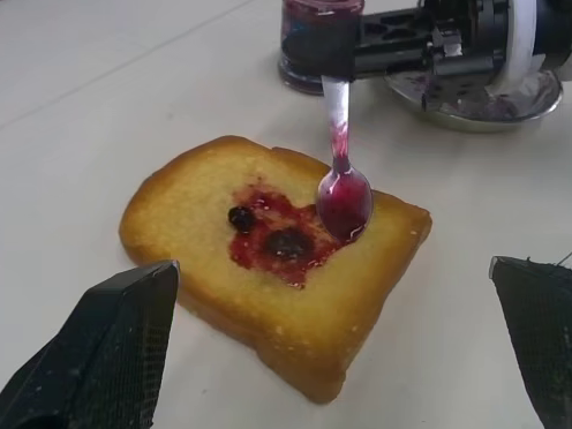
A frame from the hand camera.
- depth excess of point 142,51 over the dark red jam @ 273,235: 15.6 cm
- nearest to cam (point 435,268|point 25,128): point 435,268
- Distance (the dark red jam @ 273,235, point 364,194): 4.7 cm
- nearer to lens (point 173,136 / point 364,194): point 364,194
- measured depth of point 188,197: 23.3 cm
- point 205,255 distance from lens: 20.9 cm
